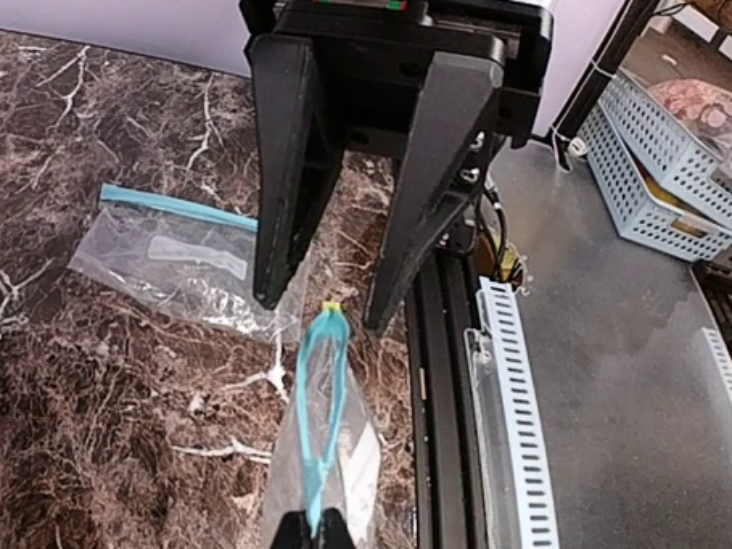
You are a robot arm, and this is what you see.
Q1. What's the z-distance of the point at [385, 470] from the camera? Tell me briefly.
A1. The point at [385, 470] sits about 39.3 cm away.

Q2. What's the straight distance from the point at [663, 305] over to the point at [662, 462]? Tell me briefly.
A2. I get 24.8 cm.

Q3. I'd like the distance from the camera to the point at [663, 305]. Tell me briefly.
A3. 66.5 cm from the camera.

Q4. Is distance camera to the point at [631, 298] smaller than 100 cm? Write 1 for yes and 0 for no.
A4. 1

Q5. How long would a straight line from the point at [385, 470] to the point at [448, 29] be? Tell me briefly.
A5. About 32.6 cm, straight-line.

